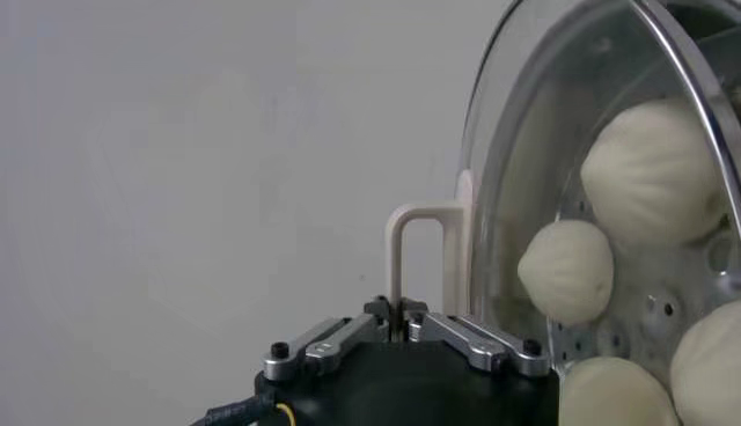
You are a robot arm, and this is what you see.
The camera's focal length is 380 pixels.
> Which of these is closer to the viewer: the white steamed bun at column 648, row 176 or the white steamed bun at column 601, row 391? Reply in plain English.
Of the white steamed bun at column 648, row 176 and the white steamed bun at column 601, row 391, the lower depth value goes to the white steamed bun at column 648, row 176.
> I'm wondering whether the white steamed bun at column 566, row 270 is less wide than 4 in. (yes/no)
Yes.
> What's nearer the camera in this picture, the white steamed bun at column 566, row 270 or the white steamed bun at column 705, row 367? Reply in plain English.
Weighing the white steamed bun at column 566, row 270 against the white steamed bun at column 705, row 367 for camera distance, the nearer is the white steamed bun at column 705, row 367.
